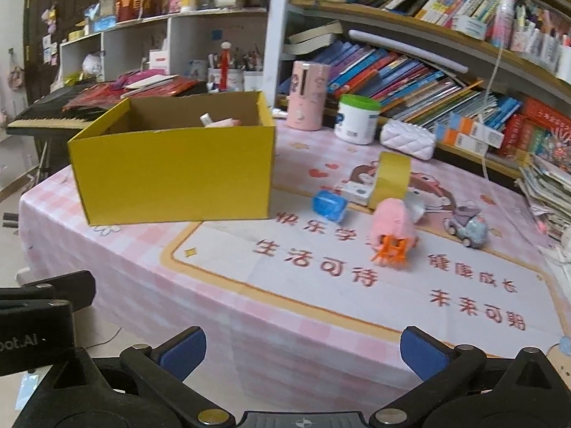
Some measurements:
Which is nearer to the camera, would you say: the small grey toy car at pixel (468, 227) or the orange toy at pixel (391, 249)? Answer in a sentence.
Checking the small grey toy car at pixel (468, 227) against the orange toy at pixel (391, 249), the one with less depth is the orange toy.
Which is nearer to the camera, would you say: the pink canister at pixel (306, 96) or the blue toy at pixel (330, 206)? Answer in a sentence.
Checking the pink canister at pixel (306, 96) against the blue toy at pixel (330, 206), the one with less depth is the blue toy.
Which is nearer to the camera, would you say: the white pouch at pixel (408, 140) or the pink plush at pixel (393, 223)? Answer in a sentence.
Checking the white pouch at pixel (408, 140) against the pink plush at pixel (393, 223), the one with less depth is the pink plush.
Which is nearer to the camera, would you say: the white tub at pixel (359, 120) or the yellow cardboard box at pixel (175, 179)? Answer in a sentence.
Checking the white tub at pixel (359, 120) against the yellow cardboard box at pixel (175, 179), the one with less depth is the yellow cardboard box.
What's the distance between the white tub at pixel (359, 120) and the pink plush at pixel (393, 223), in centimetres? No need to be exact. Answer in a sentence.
The real-world distance between the white tub at pixel (359, 120) and the pink plush at pixel (393, 223) is approximately 39 centimetres.
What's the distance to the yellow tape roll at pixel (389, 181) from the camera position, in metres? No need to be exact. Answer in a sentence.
The distance between the lens and the yellow tape roll at pixel (389, 181) is 0.37 metres.
